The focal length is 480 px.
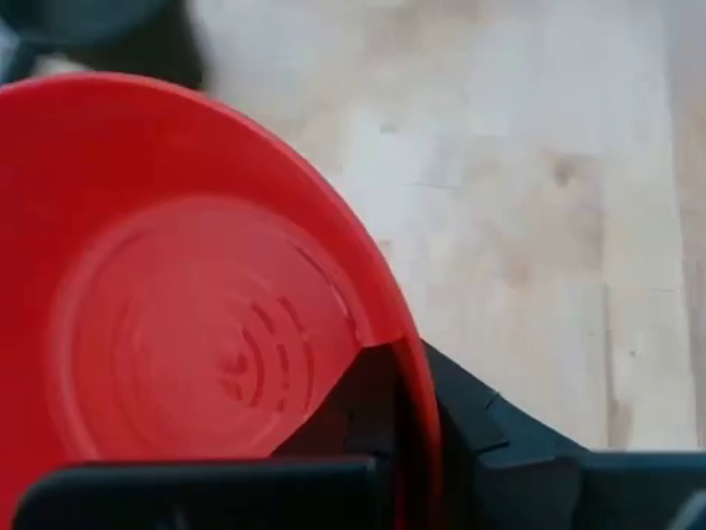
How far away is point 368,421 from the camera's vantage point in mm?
67

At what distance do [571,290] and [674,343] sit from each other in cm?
6.4

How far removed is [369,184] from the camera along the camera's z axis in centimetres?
34.9

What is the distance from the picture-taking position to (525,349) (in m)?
0.29

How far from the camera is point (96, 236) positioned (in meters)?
0.14

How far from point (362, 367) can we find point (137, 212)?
0.09 metres

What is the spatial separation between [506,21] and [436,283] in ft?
0.75

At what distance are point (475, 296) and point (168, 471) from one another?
11.44 inches

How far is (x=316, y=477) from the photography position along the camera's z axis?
0.04 meters

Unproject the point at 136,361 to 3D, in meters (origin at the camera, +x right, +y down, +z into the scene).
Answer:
(-0.064, 0.029, 0.139)

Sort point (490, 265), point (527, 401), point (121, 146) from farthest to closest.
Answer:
point (490, 265)
point (527, 401)
point (121, 146)

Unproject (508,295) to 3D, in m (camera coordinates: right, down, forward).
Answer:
(0.100, 0.020, 0.308)

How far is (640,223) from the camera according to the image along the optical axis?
1.025 feet

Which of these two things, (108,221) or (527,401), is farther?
(527,401)

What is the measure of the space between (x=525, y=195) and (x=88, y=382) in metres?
0.29

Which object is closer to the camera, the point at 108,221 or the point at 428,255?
the point at 108,221

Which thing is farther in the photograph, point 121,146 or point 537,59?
point 537,59

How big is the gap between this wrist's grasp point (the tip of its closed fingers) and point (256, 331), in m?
0.04

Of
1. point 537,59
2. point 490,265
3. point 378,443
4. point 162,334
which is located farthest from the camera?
point 537,59

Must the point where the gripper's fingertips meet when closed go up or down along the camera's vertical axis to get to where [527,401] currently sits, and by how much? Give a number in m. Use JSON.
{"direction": "down", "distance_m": 0.061}

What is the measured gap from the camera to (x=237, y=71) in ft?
1.33

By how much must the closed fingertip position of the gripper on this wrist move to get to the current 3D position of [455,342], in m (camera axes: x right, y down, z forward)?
(0.056, 0.029, 0.192)

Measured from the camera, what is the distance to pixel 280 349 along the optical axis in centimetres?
13.1

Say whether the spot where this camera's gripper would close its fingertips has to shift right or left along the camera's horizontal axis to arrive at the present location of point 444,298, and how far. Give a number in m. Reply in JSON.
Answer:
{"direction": "right", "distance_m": 0.051}

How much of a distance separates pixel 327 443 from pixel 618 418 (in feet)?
0.89

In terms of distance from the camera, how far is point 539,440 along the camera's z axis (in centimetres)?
6.1

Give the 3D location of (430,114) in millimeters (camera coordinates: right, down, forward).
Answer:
(59, -115, 364)
